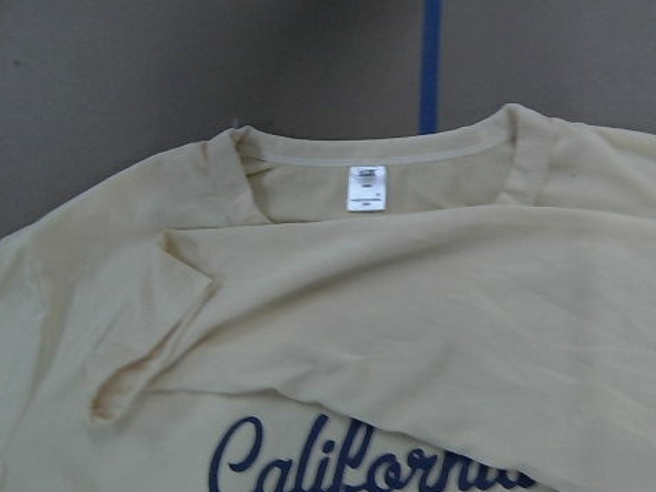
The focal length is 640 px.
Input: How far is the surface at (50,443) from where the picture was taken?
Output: 14.6 inches.
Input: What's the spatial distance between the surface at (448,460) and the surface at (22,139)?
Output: 12.9 inches.
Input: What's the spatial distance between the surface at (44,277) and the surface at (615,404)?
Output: 12.8 inches.
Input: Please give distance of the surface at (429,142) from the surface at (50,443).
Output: 10.6 inches.
